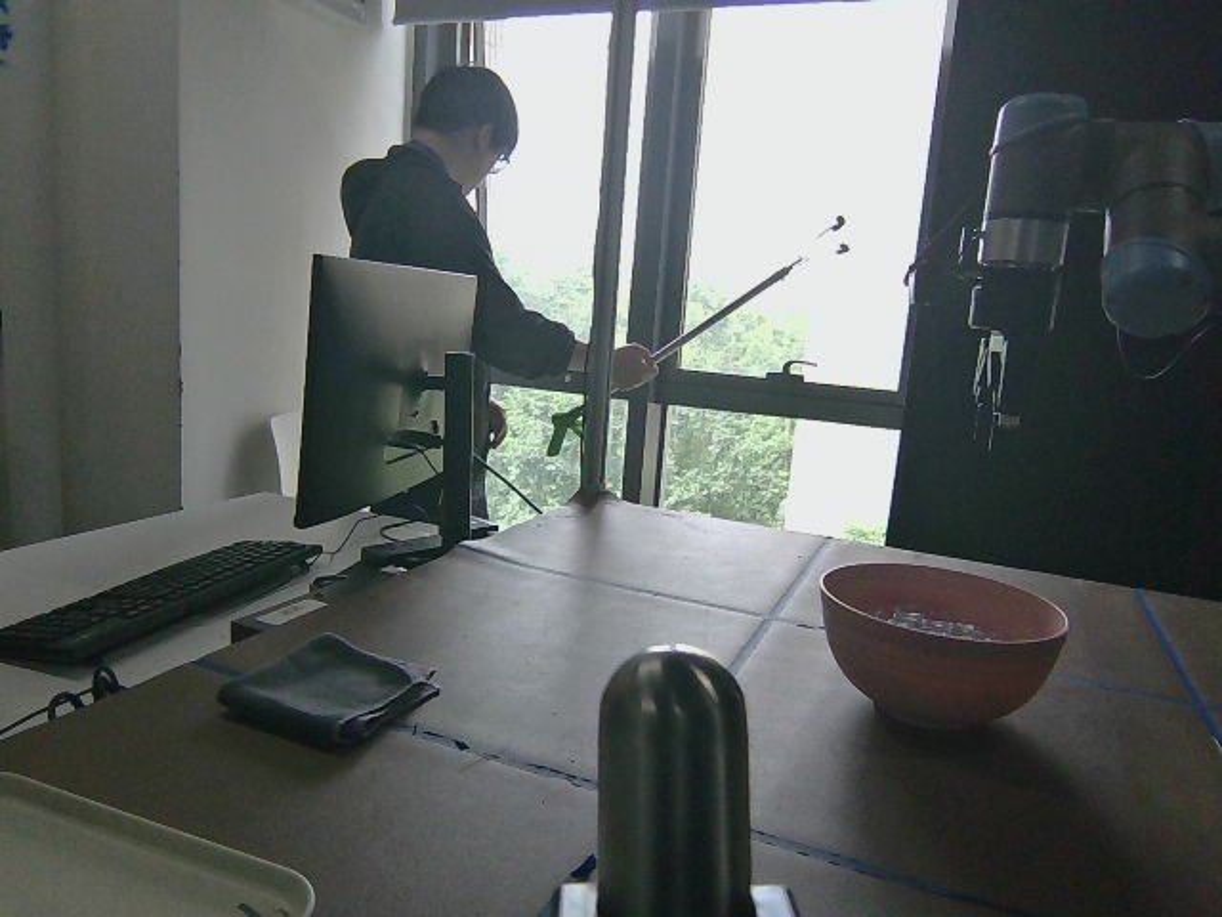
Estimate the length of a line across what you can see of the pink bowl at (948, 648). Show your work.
Real span ~ 16.8 cm
Edges: (831, 645), (1060, 645)
Span in the image = 1060 - 831 = 229 px
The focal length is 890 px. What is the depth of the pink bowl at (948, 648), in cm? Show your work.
Distance = focal length * real span / span in the image = 890 * 16.8 / 229 = 65.3 cm
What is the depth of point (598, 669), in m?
0.786
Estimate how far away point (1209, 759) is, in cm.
69.7
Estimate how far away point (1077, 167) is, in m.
0.796
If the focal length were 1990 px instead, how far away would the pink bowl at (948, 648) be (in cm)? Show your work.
Distance = focal length * real span / span in the image = 1990 * 16.8 / 229 = 146.0 cm
